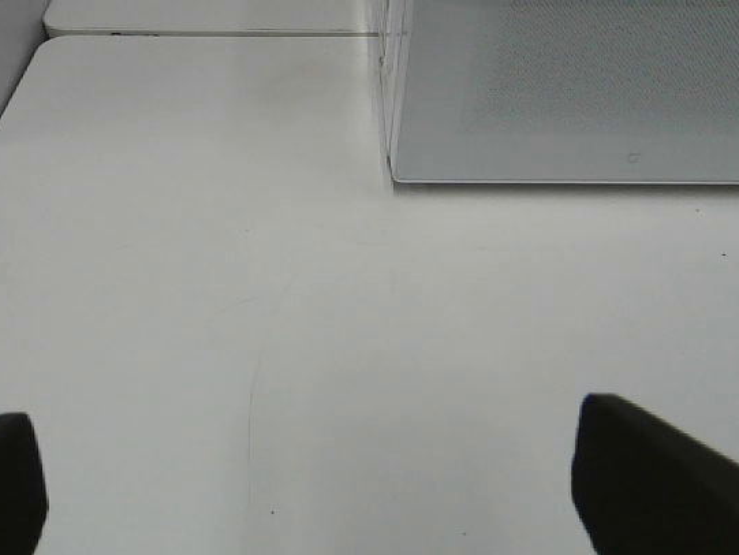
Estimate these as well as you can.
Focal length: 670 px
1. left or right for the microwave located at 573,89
Right!
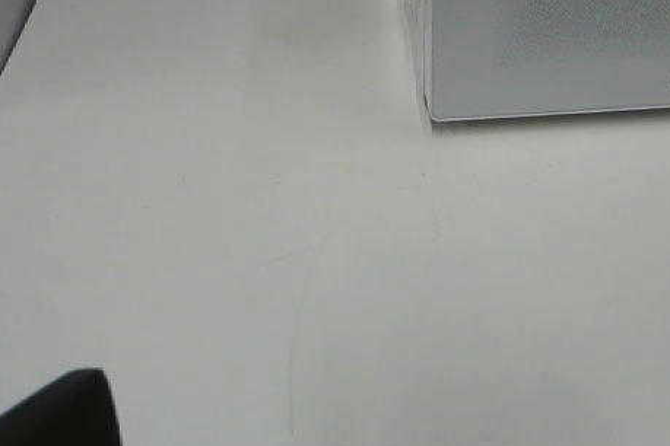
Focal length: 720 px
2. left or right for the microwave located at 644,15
Right!
